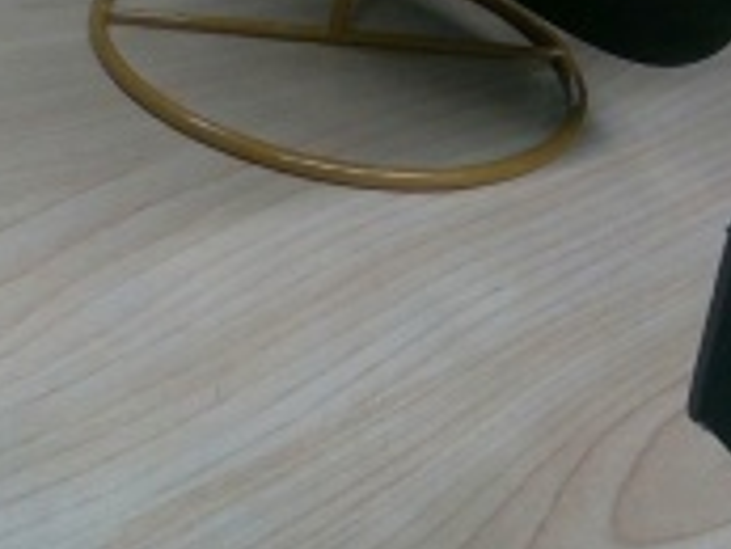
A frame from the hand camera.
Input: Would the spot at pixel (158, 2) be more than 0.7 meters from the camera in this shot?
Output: No.
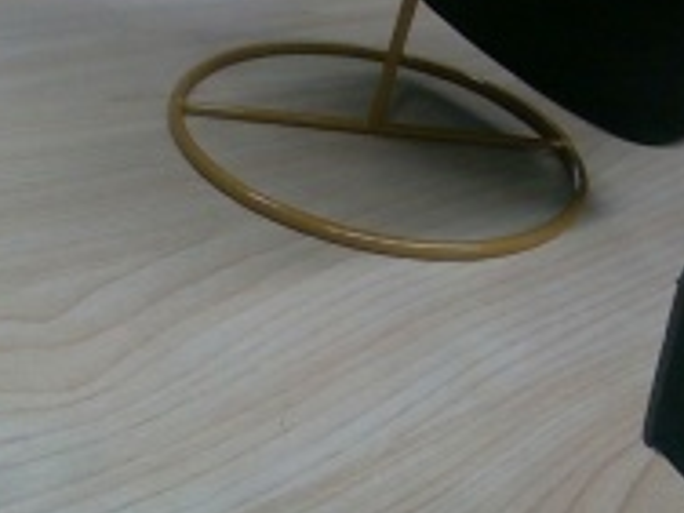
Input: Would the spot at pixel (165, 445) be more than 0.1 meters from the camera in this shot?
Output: Yes.
